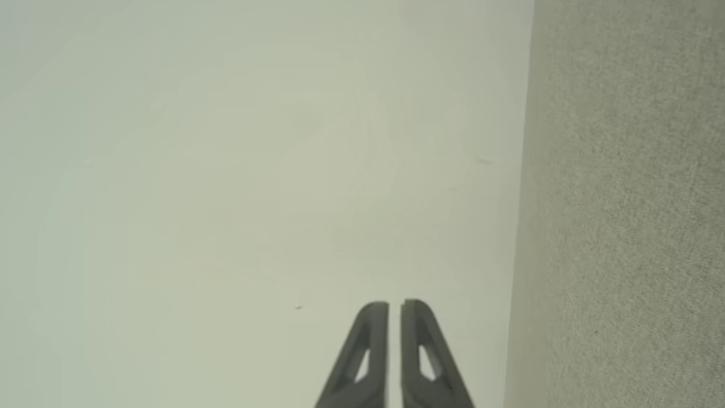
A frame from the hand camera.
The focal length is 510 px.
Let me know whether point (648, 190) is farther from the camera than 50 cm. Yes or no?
No.
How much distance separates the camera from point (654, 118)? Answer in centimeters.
I'd say 20.4 cm.
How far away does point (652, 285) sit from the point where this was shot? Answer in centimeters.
It's about 20.1 cm away.
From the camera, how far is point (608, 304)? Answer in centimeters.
Somewhere near 23.9 cm.
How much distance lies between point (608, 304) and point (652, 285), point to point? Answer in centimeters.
About 4.1 cm, straight-line.
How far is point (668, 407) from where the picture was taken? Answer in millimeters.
Close to 185 mm.
